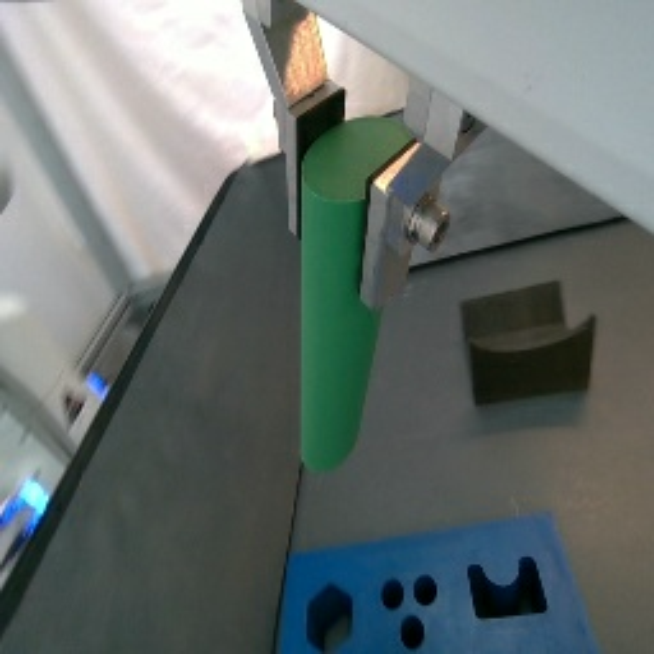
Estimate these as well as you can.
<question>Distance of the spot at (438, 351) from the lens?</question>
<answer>approximately 53.4 centimetres</answer>
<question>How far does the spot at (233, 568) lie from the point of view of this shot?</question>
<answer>approximately 38.9 centimetres</answer>
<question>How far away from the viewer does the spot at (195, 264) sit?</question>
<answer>approximately 54.4 centimetres</answer>
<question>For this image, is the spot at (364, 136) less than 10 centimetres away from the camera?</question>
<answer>no</answer>
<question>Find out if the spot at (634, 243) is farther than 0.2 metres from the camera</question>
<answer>yes</answer>
